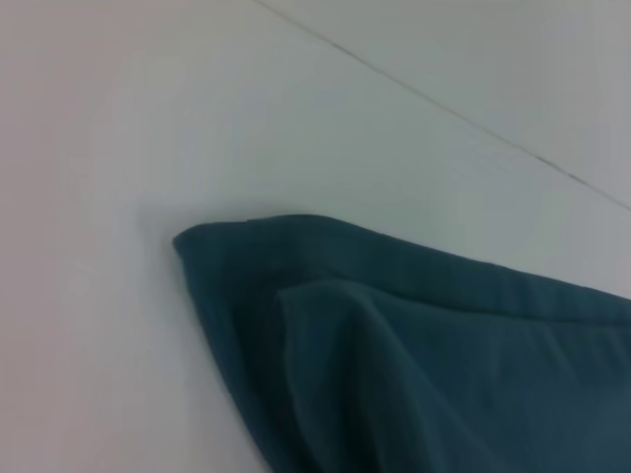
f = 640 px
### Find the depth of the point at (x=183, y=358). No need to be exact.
20 centimeters.

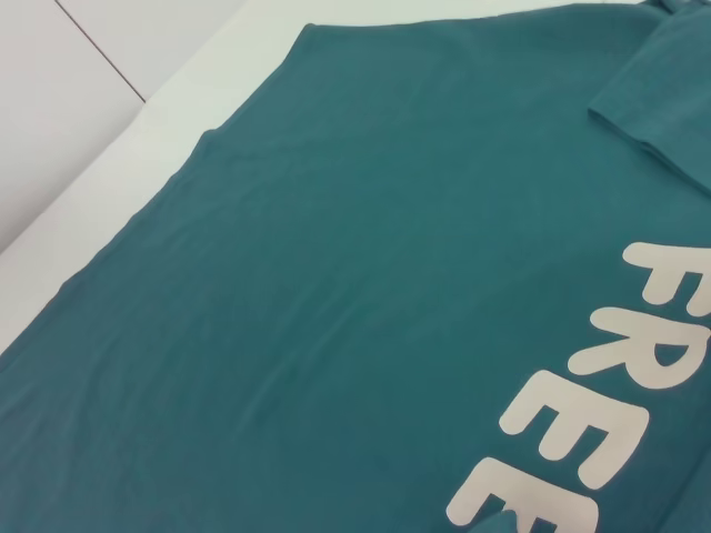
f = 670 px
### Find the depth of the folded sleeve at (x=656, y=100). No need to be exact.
34 centimeters.

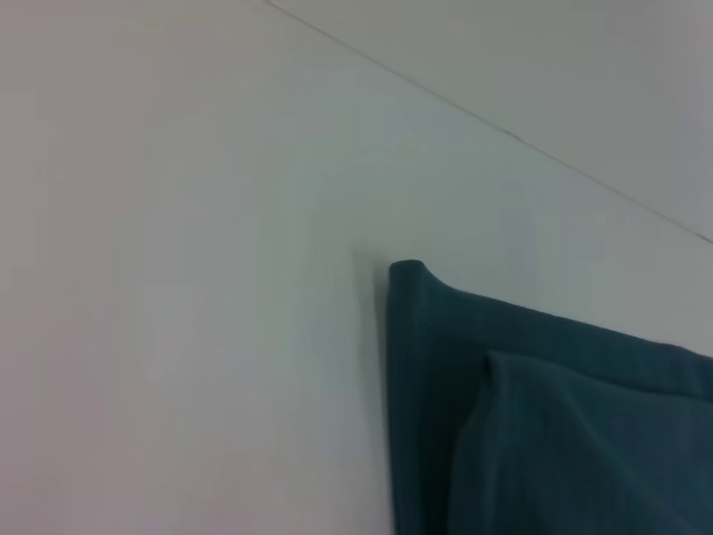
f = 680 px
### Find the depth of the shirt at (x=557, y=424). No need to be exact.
26 centimeters.

